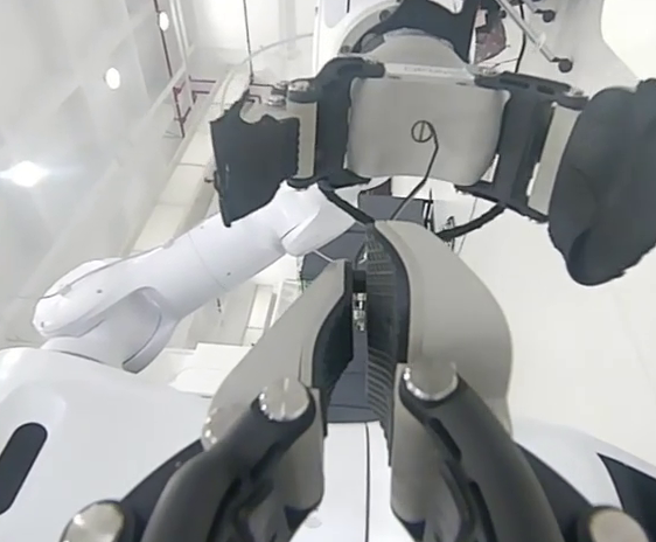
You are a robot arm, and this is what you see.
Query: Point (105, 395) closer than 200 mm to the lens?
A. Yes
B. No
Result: B. No
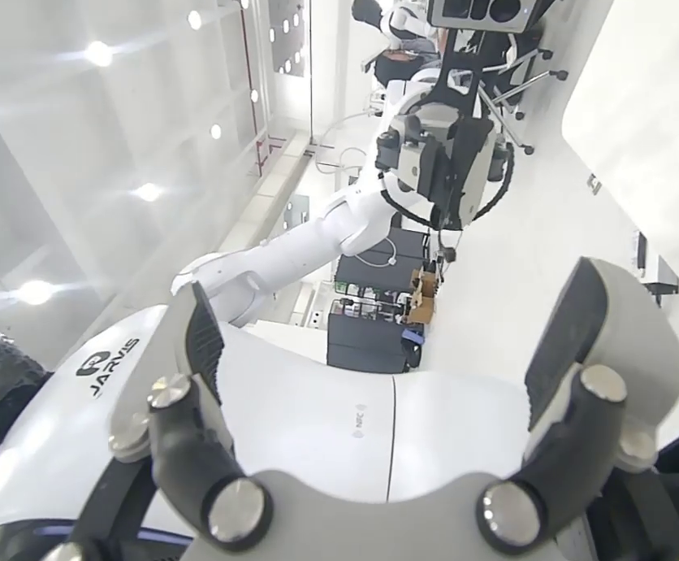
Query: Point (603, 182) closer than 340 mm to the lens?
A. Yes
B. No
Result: B. No
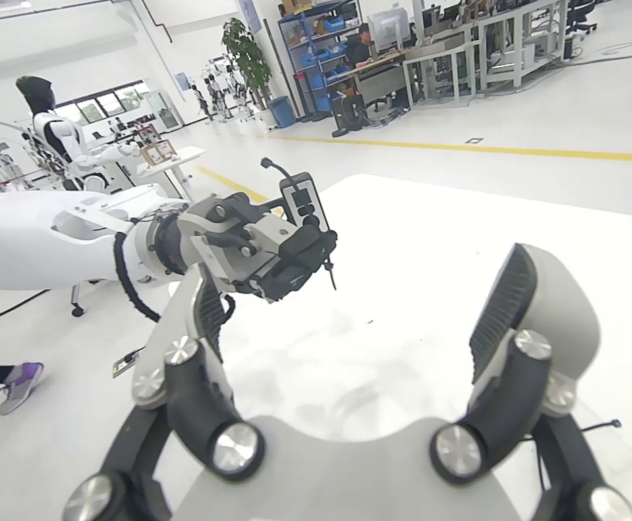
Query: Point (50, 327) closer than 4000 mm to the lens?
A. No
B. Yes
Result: B. Yes
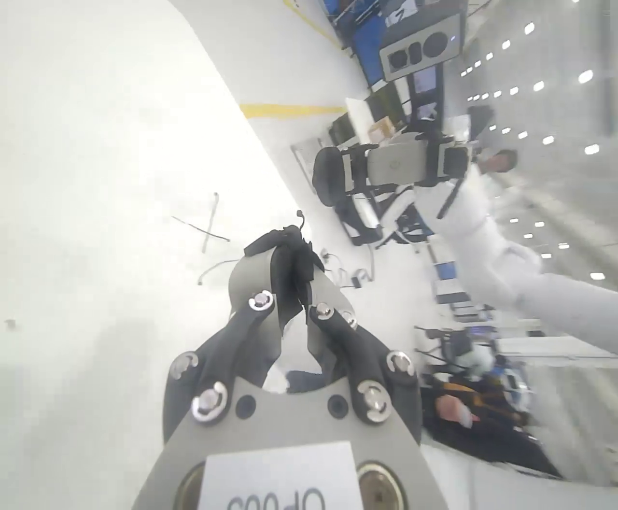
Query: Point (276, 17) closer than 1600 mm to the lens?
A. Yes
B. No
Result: B. No
